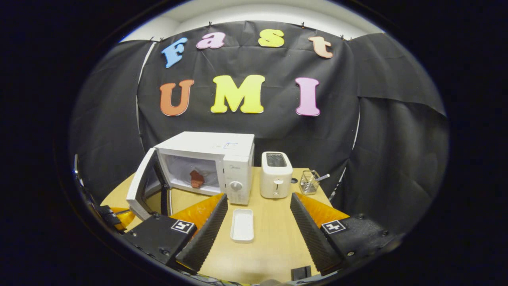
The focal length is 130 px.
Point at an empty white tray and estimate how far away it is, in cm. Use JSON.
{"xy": [242, 225], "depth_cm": 35.4}
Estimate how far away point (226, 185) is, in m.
0.421
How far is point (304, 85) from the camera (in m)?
0.717
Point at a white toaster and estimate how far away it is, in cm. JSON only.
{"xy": [276, 174], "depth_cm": 47.9}
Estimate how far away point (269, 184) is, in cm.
49.6
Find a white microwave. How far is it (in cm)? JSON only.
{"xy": [234, 167], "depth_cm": 39.1}
